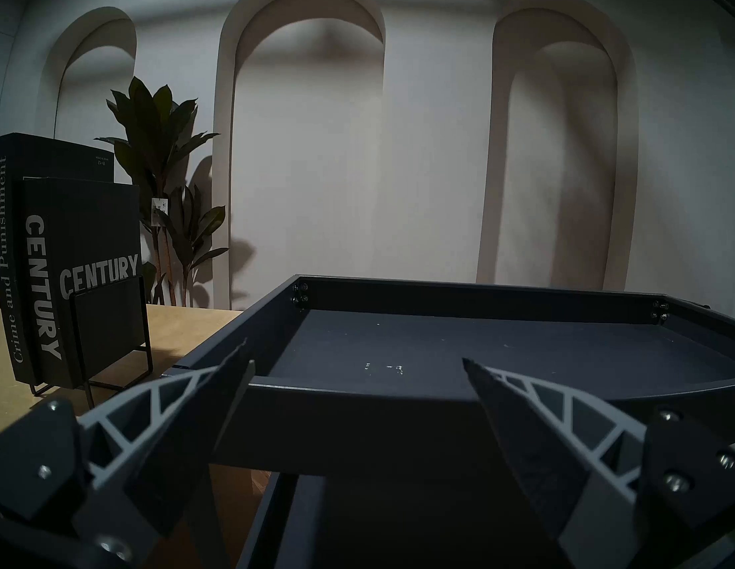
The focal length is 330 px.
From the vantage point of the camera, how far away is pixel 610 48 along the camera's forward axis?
142.7 cm

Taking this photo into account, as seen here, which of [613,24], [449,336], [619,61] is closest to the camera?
[449,336]

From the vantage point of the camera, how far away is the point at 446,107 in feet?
4.575

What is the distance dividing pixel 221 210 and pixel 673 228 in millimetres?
2261

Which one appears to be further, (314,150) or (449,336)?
(314,150)

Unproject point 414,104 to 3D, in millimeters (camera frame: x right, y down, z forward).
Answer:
(213, -812, 1397)

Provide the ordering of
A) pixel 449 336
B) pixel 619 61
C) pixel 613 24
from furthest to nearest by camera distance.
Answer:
1. pixel 619 61
2. pixel 613 24
3. pixel 449 336

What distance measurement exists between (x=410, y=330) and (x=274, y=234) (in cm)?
142.4

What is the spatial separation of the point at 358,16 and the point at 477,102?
791 mm

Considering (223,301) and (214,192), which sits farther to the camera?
(223,301)

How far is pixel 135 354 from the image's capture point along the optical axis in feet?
1.533

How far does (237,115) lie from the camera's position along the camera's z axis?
5.275ft

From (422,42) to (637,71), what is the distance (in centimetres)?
112.6

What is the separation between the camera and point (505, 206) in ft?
5.414

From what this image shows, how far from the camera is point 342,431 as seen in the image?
0.181 metres

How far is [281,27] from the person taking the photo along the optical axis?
1511 mm

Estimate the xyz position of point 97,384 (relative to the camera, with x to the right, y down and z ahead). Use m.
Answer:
(-0.348, 0.131, 0.367)

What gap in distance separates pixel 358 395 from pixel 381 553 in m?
0.323

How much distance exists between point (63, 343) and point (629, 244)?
6.677 ft

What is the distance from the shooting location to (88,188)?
0.988ft

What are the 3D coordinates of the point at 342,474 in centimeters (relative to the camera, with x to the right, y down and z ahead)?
(-1.5, 11.5, 18.8)

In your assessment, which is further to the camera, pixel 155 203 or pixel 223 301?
pixel 223 301

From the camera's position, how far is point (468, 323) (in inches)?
19.79
